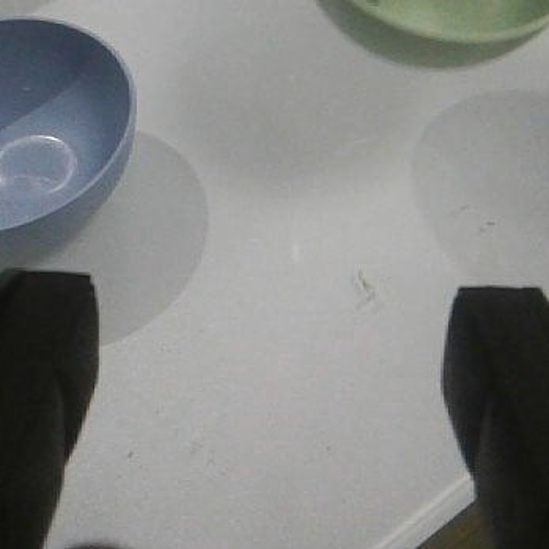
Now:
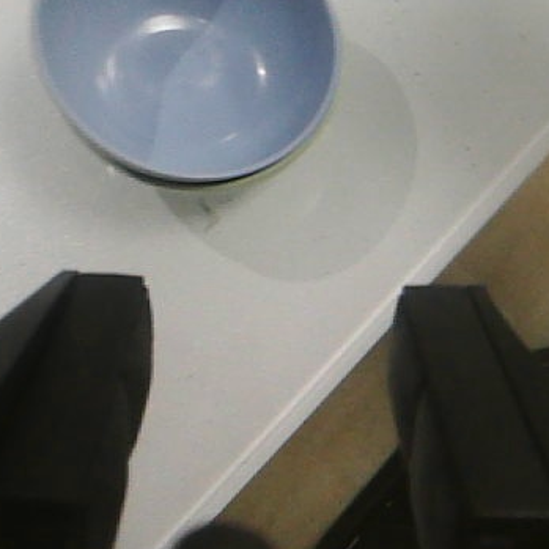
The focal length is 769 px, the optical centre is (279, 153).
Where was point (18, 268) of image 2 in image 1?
[174, 308]
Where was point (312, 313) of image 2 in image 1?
hidden
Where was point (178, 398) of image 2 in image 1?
[317, 470]
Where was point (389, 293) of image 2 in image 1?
out of view
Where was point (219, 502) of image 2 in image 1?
out of view
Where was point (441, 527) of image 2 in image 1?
on the gripper
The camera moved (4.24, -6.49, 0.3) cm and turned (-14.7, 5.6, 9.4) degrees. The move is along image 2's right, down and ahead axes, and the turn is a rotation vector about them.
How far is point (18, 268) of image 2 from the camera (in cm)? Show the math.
Match in image 1: (174, 308)
Lens distortion: small
Without the rotation = (174, 308) rotated by (14.7, -5.6, -9.4) degrees = (110, 131)
Parallax in y = 131 - 268 = -137 px
Pixels from centre = 131 - 153 = -22 px
Depth = (focal length × move down - pixels from centre × move ahead) / parallax = (769 × (-6.49) - (-22) × 0.3) / (-137) = (-4990.81 - (-6.6)) / (-137) = -4984.21 / (-137) = 36.4 cm
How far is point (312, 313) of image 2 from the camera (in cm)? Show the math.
Match in image 1: hidden, so can't triangulate
Depth by eye ≈ 35.8 cm
